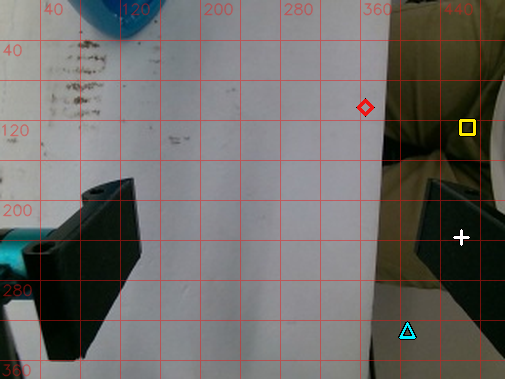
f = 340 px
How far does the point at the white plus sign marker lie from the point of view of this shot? Its depth is about 8.7 centimeters.
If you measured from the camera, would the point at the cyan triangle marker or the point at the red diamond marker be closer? The point at the red diamond marker, it seems.
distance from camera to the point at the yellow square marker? Its depth is about 39.5 centimeters.
